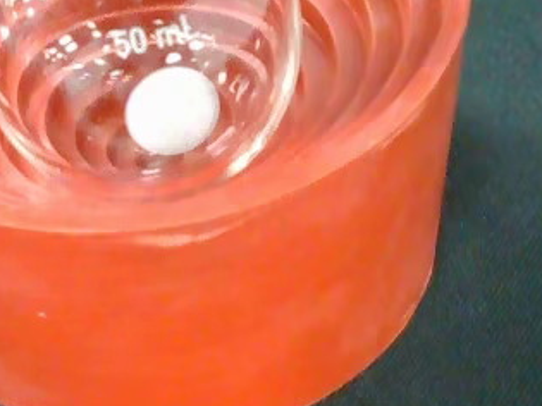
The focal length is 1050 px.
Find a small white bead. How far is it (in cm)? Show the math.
Location: (171, 107)
Edge pixels: (126, 111), (219, 111)
Apparent size = 219 - 126 = 93 px
Real size ≈ 1.3 cm
Depth = focal length · real size / apparent size = 1050 · 1.3 / 93 = 14.7 cm
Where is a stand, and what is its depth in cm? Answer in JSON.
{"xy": [157, 317], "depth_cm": 13.9}
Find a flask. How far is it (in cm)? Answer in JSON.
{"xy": [141, 50], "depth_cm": 14.3}
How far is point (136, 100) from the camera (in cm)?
14.2
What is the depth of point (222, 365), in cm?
15.0
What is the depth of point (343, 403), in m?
0.16
